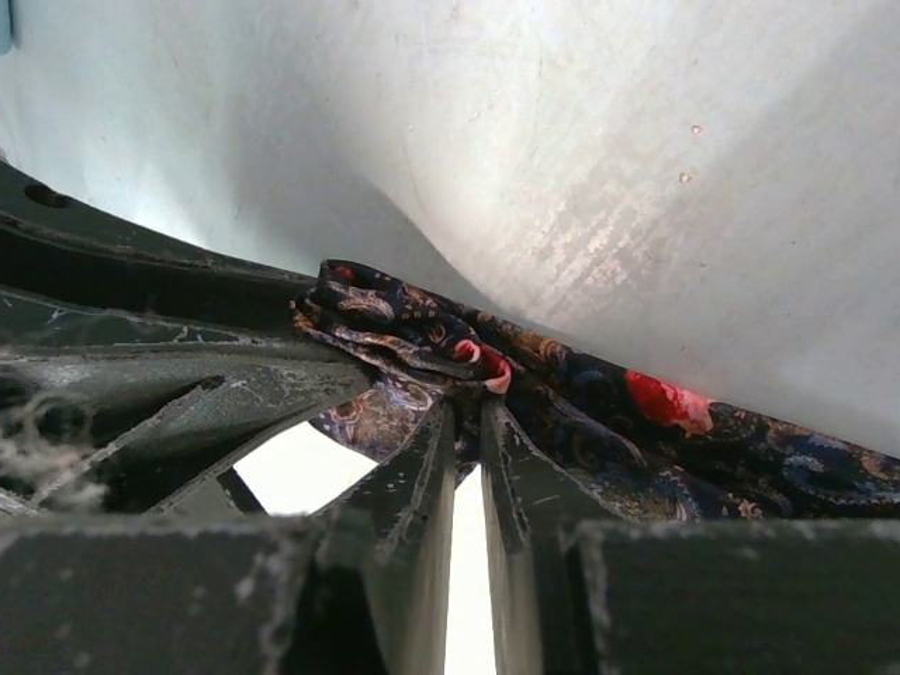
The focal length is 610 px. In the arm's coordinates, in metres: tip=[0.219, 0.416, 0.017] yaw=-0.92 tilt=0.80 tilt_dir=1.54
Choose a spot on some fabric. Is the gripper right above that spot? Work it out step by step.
Fabric: pixel (681, 457)
Spot straight below the gripper: (466, 410)
Error right in the image ≈ 0.052 m
Error up in the image ≈ 0.003 m
Image right, in the arm's axes = (cos(yaw), sin(yaw)) = (cos(-0.92), sin(-0.92)) = (0.606, -0.796)
Image up, in the arm's axes = (-sin(yaw), cos(yaw)) = (0.796, 0.606)
Move = error right × image right + error up × image up = 0.052 × (0.606, -0.796) + 0.003 × (0.796, 0.606) = (0.034, -0.040) m
Goal = tip + move = (0.219, 0.416) + (0.034, -0.040) = (0.253, 0.376) m
Distance to move = √(0.034² + (-0.040)²) = 0.052 m
Lined up (within 0.02 m)? 0.052 ≥ 0.02, so no
